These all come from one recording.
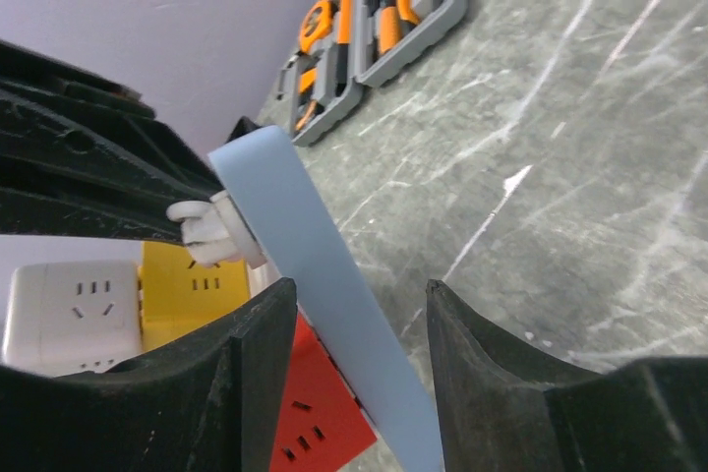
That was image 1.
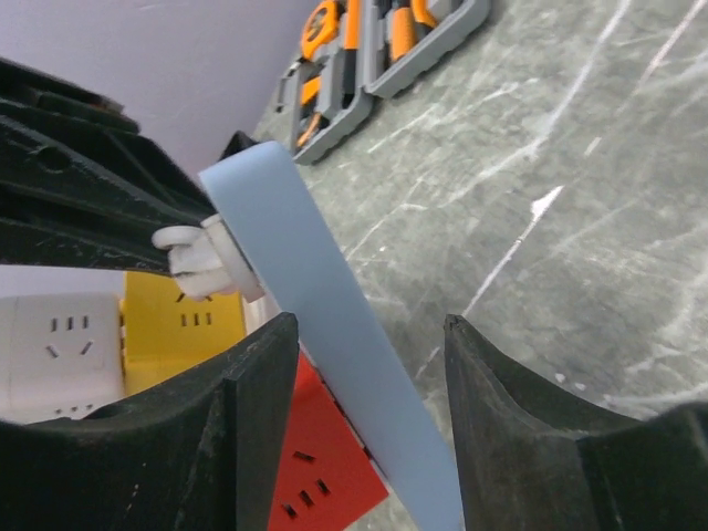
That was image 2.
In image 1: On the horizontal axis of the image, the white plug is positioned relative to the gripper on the left.
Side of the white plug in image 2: left.
